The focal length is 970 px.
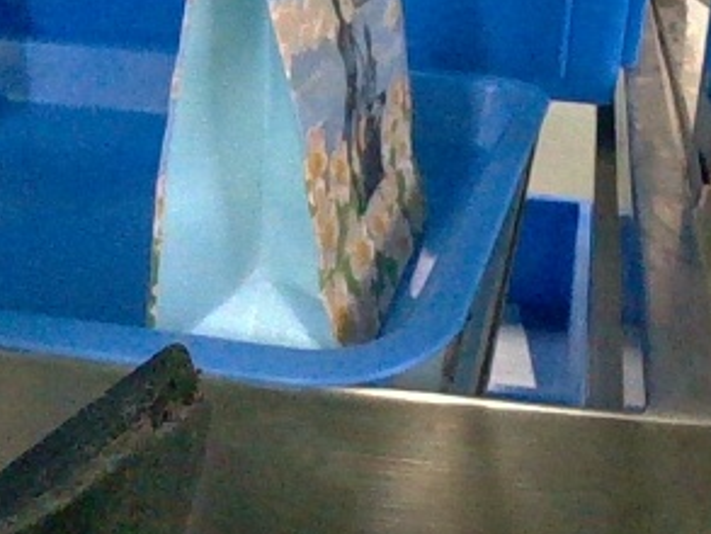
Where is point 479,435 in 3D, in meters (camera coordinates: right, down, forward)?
(0.030, 0.040, 0.234)

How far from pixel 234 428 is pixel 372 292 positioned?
6.8 cm

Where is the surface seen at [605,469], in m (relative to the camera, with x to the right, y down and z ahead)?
(0.059, 0.048, 0.231)

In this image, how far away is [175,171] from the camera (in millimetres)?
242

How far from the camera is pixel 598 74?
0.461 meters

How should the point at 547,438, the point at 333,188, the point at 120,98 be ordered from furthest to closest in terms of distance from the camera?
the point at 120,98 → the point at 333,188 → the point at 547,438

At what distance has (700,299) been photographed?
27.8 cm

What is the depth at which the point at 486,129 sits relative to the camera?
432 millimetres

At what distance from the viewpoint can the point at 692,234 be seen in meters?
0.317

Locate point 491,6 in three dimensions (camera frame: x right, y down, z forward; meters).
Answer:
(0.062, -0.120, 0.440)

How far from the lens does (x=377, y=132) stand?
31.2 cm

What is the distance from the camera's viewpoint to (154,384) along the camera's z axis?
9.6 centimetres

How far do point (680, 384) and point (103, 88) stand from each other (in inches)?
13.42

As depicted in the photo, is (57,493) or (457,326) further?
(457,326)

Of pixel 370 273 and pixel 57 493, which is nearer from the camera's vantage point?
pixel 57 493

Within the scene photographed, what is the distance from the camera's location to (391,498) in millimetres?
248

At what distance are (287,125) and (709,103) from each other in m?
0.169

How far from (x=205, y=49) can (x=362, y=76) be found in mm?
72

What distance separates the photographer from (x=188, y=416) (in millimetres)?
101

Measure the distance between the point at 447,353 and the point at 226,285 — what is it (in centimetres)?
5.9

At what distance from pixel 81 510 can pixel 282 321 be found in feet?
0.582

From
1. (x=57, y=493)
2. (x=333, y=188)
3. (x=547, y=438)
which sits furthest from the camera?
(x=333, y=188)

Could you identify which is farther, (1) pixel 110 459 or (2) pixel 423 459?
(2) pixel 423 459
